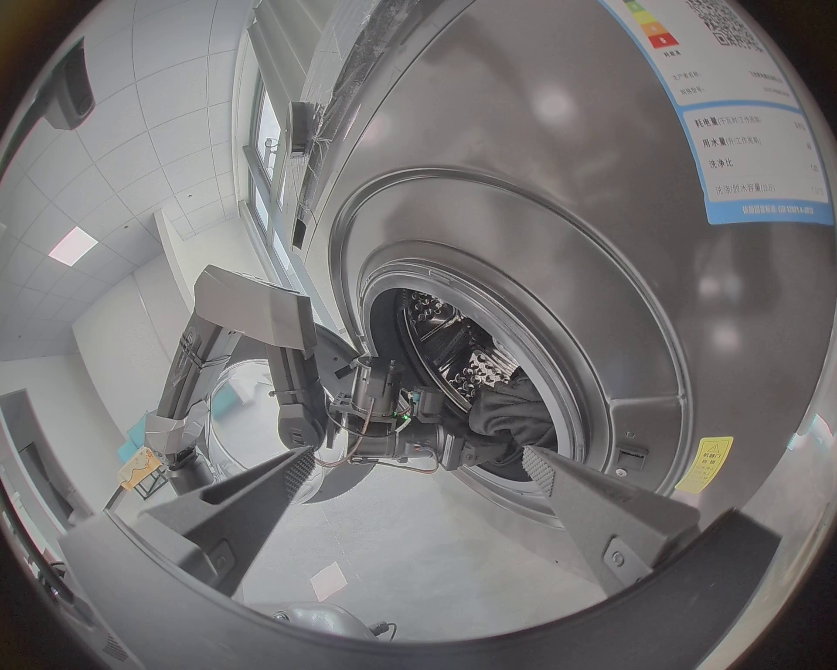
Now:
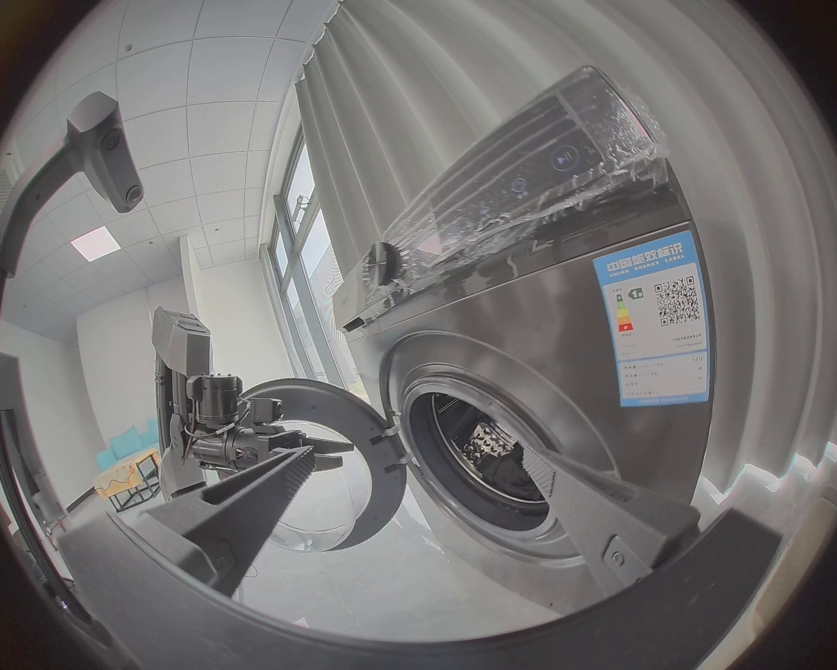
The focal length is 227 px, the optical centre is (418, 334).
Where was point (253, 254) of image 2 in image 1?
[232, 213]
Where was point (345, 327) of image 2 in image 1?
[295, 244]
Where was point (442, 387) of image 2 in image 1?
[390, 278]
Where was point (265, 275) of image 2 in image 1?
[248, 232]
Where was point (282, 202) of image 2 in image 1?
[253, 151]
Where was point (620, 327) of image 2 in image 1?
moved
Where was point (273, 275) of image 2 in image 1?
[256, 230]
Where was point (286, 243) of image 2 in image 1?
[263, 193]
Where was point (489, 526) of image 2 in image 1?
[482, 471]
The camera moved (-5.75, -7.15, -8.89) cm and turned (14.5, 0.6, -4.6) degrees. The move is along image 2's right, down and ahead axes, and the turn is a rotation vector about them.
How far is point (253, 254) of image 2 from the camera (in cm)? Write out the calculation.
Match in image 1: (232, 213)
Lens distortion: too large to triangulate
Depth by eye ≈ 334.6 cm
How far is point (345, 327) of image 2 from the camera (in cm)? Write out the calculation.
Match in image 1: (295, 244)
Lens distortion: too large to triangulate
Depth by eye ≈ 49.2 cm
